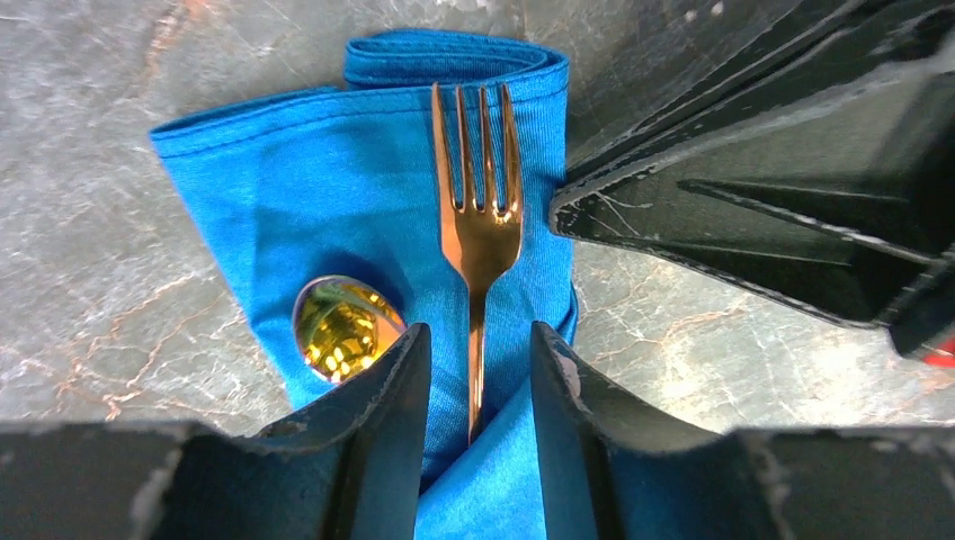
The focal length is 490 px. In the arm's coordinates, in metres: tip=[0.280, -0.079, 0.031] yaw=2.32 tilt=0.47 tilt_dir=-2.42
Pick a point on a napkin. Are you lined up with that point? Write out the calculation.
Napkin: pixel (327, 180)
Spot straight below the gripper: (478, 323)
Gap right in the picture ≈ -0.040 m
Gap up in the picture ≈ 0.047 m
Picture right, in the arm's axes = (cos(yaw), sin(yaw)) = (cos(2.32), sin(2.32)) = (-0.681, 0.732)
Picture up, in the arm's axes = (-sin(yaw), cos(yaw)) = (-0.732, -0.681)
Move = gap right × picture right + gap up × picture up = -0.040 × (-0.681, 0.732) + 0.047 × (-0.732, -0.681) = (-0.007, -0.061) m
Target = tip + move = (0.280, -0.079) + (-0.007, -0.061) = (0.273, -0.140) m
Length of the move = √((-0.007)² + (-0.061)²) = 0.061 m
Lined up (within 0.02 m)? 0.061 ≥ 0.02, so no
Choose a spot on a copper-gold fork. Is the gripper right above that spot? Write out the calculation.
Copper-gold fork: pixel (478, 214)
Spot straight below the gripper: (478, 323)
Gap right in the picture ≈ 0.000 m
Gap up in the picture ≈ 0.037 m
Picture right, in the arm's axes = (cos(yaw), sin(yaw)) = (cos(2.32), sin(2.32)) = (-0.681, 0.732)
Picture up, in the arm's axes = (-sin(yaw), cos(yaw)) = (-0.732, -0.681)
Move = gap right × picture right + gap up × picture up = 0.000 × (-0.681, 0.732) + 0.037 × (-0.732, -0.681) = (-0.027, -0.025) m
Target = tip + move = (0.280, -0.079) + (-0.027, -0.025) = (0.253, -0.104) m
Length of the move = √((-0.027)² + (-0.025)²) = 0.037 m
Lined up (within 0.02 m)? 0.037 ≥ 0.02, so no
